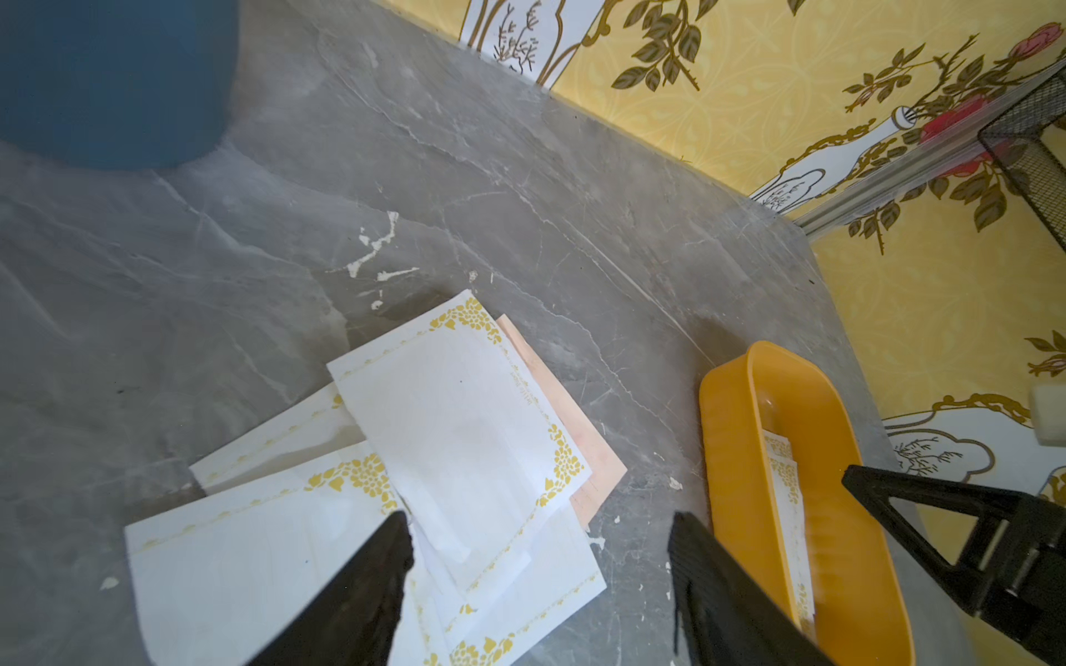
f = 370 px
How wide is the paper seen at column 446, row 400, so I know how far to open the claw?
About 10.1 cm across.
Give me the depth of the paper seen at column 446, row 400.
Its depth is about 22.3 cm.
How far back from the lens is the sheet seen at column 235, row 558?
Approximately 16.3 cm.
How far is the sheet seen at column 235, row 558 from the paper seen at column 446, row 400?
Best guess: 11.2 cm.
